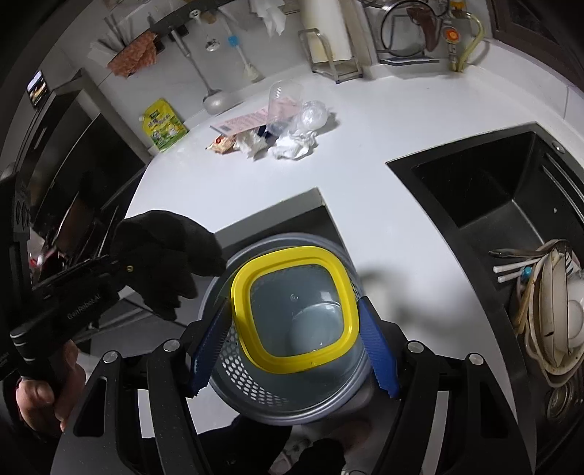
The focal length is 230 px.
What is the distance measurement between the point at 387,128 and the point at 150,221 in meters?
0.343

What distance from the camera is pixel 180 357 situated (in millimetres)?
70

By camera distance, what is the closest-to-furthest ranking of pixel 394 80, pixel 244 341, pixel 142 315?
pixel 244 341 → pixel 394 80 → pixel 142 315

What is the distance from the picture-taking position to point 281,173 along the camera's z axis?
1.033 ft

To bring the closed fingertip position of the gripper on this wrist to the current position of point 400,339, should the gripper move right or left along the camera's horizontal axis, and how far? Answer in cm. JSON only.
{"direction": "right", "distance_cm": 4.3}

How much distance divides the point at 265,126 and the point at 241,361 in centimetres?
41.0

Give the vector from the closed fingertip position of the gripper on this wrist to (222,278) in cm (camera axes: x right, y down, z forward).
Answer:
(-11.5, 0.9, 21.5)

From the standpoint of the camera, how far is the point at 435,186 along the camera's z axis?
269mm

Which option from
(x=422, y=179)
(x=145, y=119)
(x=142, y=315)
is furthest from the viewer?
(x=145, y=119)

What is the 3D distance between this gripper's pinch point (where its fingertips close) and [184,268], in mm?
107

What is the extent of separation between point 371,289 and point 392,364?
12.4 centimetres

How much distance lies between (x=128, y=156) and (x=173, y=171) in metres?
0.330

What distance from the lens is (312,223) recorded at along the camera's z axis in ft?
1.096

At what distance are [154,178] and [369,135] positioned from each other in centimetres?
56.4

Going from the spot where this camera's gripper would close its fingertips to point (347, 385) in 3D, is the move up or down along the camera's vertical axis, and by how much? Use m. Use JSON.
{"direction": "down", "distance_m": 0.111}

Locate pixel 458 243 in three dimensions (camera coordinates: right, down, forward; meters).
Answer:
(0.160, -0.005, 0.174)

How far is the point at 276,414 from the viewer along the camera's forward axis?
218mm

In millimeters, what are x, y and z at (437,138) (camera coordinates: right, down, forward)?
(212, -164, 251)

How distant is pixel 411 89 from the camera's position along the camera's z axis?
1.141ft

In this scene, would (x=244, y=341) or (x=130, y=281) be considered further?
(x=130, y=281)

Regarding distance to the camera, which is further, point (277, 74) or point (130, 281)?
point (277, 74)

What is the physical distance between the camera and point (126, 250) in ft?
0.450

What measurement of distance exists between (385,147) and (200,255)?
0.890 ft

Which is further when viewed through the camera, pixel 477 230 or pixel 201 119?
pixel 201 119

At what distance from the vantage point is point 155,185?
1.637 ft

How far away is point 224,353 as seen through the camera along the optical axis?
0.324 metres

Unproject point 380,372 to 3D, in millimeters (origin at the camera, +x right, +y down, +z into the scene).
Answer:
(35, 50, 76)
